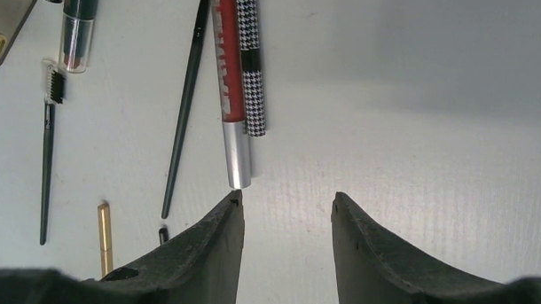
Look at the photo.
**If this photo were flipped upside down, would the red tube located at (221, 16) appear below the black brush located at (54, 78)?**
Yes

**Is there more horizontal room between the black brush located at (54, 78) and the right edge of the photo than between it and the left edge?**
Yes

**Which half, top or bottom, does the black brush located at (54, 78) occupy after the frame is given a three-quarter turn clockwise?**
Bottom

